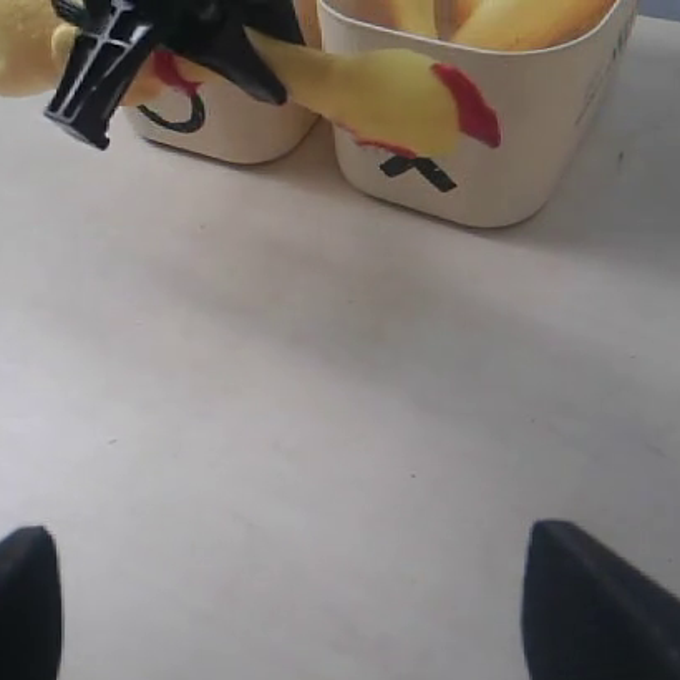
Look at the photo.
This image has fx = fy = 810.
Say how far the tool tip is from the large yellow rubber chicken @ (24, 34). No need to be exact. Say it as you would aloud.
Answer:
Thirty-four centimetres
